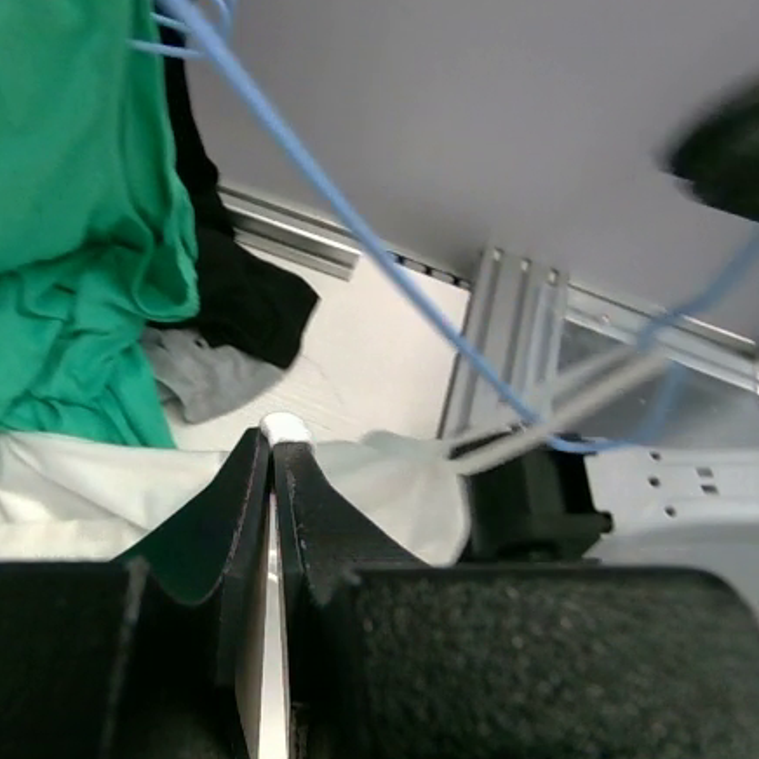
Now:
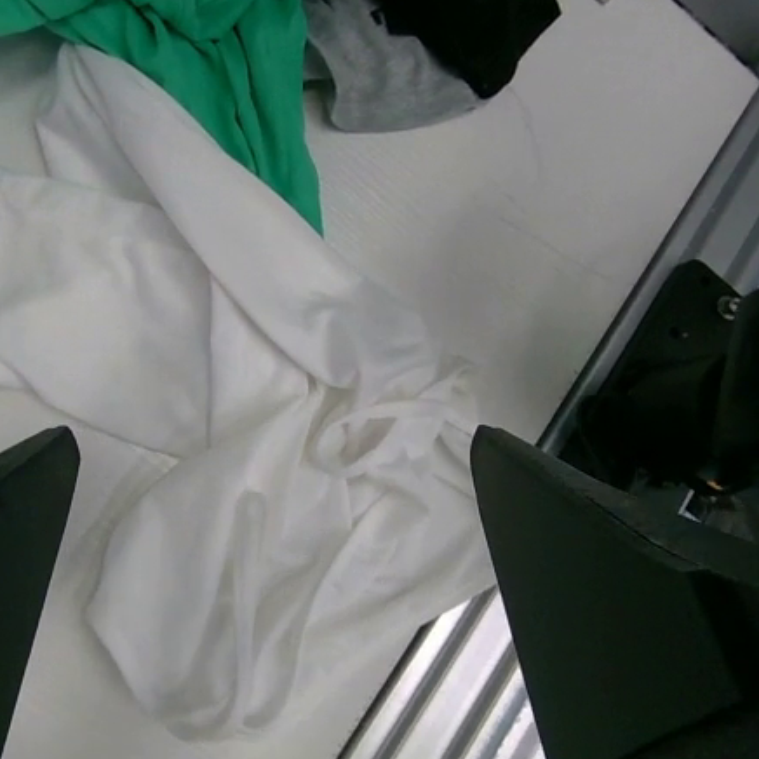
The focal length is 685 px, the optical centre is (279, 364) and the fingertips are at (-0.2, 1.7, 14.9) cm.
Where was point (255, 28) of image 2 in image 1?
[118, 383]
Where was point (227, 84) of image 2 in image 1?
[110, 422]
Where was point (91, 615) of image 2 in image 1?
out of view
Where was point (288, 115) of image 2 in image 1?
[155, 428]
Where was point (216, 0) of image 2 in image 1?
[90, 376]
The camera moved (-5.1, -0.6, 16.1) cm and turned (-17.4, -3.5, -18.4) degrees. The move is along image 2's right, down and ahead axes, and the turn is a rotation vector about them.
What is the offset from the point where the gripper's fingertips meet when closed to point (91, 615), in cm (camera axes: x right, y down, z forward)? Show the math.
Match in image 1: out of view, so can't triangulate
Depth ≈ 28.8 cm
Right of the camera = (x − centre x) × depth ÷ focal length = (91 − 279) × 28.8 ÷ 685 = -7.9 cm
Down from the camera = (y − centre y) × depth ÷ focal length = (615 − 364) × 28.8 ÷ 685 = 10.6 cm
Offset = (right, down, depth) − fingertips = (-7.9, 10.6, 28.8) − (-0.2, 1.7, 14.9) = (-7.7, 8.9, 13.9) cm
Between the fingers? no
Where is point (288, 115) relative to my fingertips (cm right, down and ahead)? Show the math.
Match in image 1: (155, 428)
Lens distortion: small
With the camera's turn undone = (155, 428) rotated by (17.4, 3.5, 18.4) degrees = (214, 185)
Disparity in x = 214 − 288 = -74 px
Pixels from centre = 214 − 279 = -65 px
Depth = (focal length × move right − pixels from centre × move ahead) ÷ disparity = (685 × (-5.1) − (-65) × 16.1) ÷ (-74) = (-3493.5 − (-1046.5)) ÷ (-74) = -2447 ÷ (-74) = 33.1 cm
Right of the camera = (x − centre x) × depth ÷ focal length = (288 − 279) × 33.1 ÷ 685 = 0.4 cm
Down from the camera = (y − centre y) × depth ÷ focal length = (115 − 364) × 33.1 ÷ 685 = -12.0 cm
Offset = (right, down, depth) − fingertips = (0.4, -12.0, 33.1) − (-0.2, 1.7, 14.9) = (0.6, -13.7, 18.2) cm
Between the fingers? no
